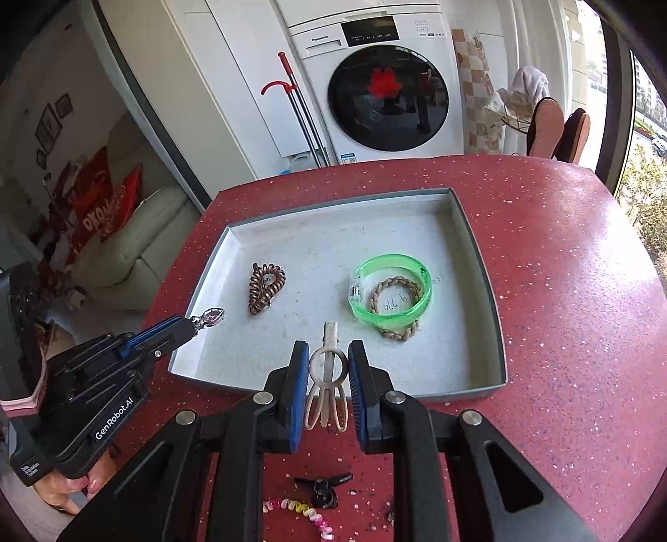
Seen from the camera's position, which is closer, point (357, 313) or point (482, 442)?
point (482, 442)

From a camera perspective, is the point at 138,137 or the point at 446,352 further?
the point at 138,137

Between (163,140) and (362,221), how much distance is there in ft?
3.199

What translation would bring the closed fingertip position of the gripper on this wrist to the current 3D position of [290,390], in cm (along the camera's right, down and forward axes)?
(-1.3, -0.2, -5.0)

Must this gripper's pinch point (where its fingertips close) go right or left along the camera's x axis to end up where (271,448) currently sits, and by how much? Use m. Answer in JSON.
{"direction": "left", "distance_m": 0.017}

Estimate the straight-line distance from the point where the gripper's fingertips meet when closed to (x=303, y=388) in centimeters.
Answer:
4.6

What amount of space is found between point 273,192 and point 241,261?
6.34 inches

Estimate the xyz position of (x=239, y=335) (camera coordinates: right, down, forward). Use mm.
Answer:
(-91, 52, 253)

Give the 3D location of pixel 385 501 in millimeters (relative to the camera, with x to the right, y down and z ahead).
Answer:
(42, 154, 130)

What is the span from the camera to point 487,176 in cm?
28.7

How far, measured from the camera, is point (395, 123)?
89.1 cm

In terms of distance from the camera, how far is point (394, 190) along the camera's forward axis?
0.322 m

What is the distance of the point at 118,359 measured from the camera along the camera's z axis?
0.132 metres

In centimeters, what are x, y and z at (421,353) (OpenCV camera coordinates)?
(7.5, 5.4, 18.8)

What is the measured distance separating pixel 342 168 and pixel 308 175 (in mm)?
61

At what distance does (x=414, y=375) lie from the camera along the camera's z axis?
180 mm

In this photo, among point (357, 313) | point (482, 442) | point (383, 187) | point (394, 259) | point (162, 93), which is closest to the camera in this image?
point (482, 442)

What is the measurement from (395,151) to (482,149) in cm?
43.9

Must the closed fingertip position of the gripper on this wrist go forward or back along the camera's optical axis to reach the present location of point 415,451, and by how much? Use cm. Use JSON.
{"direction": "back", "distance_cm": 7.9}

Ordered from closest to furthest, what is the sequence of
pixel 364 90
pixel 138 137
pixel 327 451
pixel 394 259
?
1. pixel 327 451
2. pixel 394 259
3. pixel 364 90
4. pixel 138 137

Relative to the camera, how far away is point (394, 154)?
1020 mm

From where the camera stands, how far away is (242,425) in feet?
0.204

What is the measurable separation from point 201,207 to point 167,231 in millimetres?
201

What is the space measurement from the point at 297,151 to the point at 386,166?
0.896 meters

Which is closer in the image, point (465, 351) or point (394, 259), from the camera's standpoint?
point (465, 351)

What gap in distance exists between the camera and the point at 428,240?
0.822 feet

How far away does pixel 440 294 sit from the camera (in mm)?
211
